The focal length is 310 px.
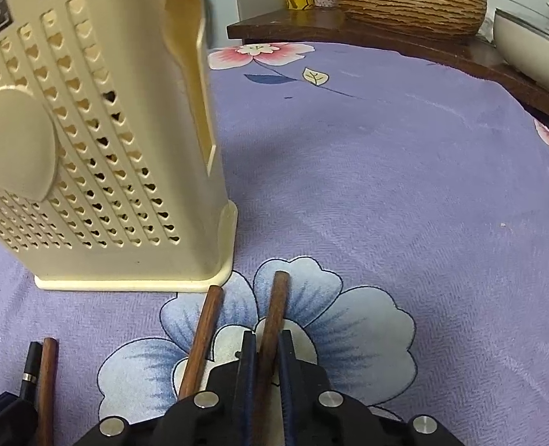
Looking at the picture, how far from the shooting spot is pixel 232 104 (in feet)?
0.914

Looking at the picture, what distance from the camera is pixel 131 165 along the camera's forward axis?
8.9 cm

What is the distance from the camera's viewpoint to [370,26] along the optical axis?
0.561m

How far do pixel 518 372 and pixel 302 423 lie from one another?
11.4 cm

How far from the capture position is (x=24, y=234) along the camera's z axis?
0.117 meters

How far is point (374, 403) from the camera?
10.2 cm

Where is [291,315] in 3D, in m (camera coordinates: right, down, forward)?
(0.008, 0.041, 0.132)

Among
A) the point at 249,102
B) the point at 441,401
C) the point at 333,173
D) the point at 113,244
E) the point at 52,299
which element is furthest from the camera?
the point at 249,102

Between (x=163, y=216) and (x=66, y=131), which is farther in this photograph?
(x=163, y=216)

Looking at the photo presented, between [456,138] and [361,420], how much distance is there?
24.2 centimetres

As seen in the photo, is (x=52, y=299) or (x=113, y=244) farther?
(x=52, y=299)

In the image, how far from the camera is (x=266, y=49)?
0.402 meters

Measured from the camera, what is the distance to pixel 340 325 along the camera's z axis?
127mm

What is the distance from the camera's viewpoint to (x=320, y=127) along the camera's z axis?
0.782 feet

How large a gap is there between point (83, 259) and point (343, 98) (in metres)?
0.255

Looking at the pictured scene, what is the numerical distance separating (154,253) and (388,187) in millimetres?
142

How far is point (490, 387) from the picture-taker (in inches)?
3.78

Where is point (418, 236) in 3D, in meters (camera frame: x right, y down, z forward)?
(0.079, 0.006, 0.157)

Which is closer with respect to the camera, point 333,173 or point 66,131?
point 66,131

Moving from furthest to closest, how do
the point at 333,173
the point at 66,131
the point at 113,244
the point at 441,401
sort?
the point at 333,173 → the point at 113,244 → the point at 441,401 → the point at 66,131

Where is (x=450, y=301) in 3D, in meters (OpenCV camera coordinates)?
(0.086, 0.035, 0.128)

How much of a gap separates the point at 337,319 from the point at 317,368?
40 mm

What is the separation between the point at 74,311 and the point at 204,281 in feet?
0.258
